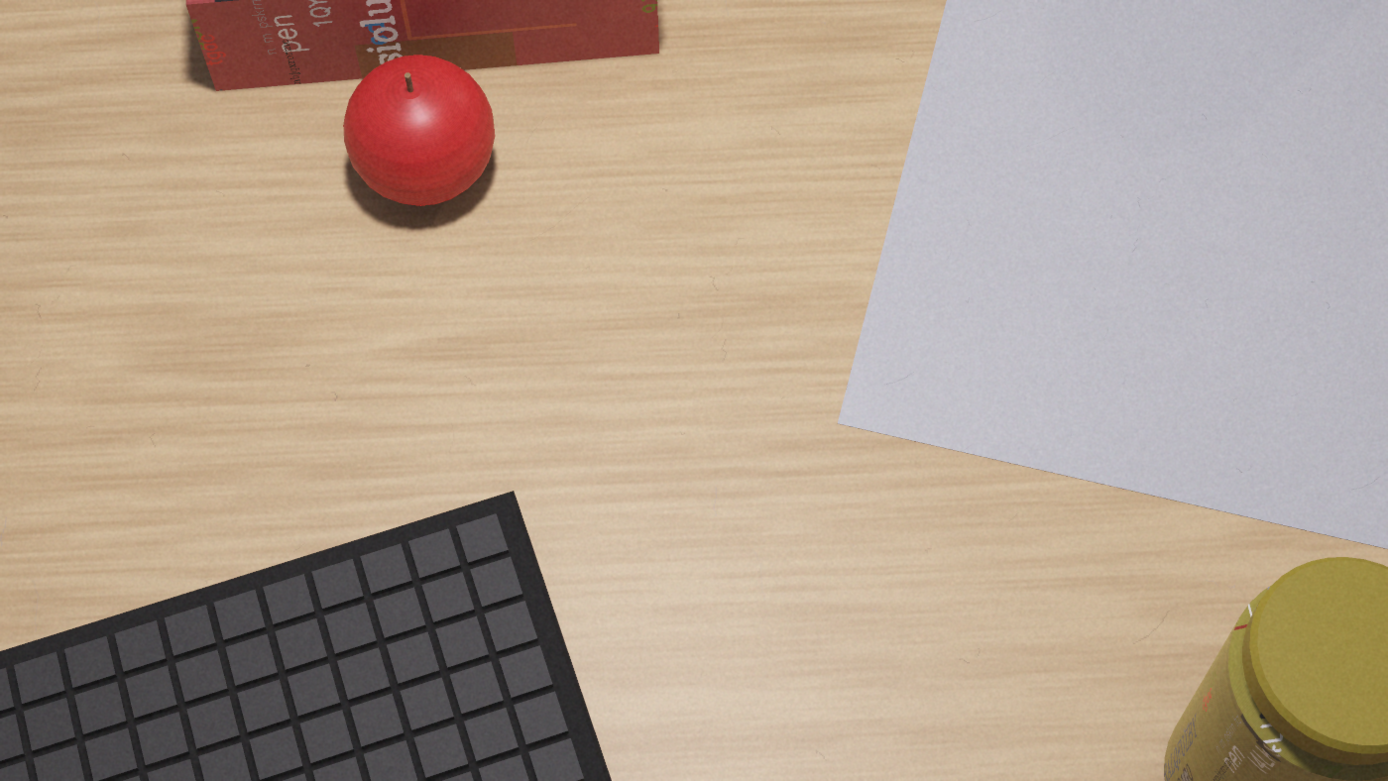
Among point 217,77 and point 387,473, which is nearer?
point 387,473

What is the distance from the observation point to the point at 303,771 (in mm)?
782

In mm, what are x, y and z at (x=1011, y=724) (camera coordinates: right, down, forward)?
(119, 125, 802)

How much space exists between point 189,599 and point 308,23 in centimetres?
25.1

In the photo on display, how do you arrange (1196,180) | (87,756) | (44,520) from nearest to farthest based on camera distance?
(87,756)
(44,520)
(1196,180)

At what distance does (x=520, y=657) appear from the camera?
2.618 ft

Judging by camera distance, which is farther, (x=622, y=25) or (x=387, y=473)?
(x=622, y=25)

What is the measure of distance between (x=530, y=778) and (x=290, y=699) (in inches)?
3.73

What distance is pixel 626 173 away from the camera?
0.917 m

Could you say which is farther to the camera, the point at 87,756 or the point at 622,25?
the point at 622,25

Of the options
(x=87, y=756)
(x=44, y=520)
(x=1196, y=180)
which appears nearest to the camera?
(x=87, y=756)

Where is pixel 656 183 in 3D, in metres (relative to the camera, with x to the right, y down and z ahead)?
(-0.016, -0.088, 0.914)

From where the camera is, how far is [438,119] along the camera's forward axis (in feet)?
2.839

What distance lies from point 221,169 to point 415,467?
6.63 inches

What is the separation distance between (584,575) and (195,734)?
157 millimetres

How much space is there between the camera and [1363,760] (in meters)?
0.662

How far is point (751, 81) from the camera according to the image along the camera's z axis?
0.938 metres

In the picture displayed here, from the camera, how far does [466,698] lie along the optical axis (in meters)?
0.791

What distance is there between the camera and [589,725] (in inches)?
31.08

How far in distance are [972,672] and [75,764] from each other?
332 millimetres

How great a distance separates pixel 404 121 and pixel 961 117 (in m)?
0.241

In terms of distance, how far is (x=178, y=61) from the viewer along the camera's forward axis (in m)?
0.946

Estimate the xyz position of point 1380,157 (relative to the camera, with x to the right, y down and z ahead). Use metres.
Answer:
(0.293, -0.100, 0.917)
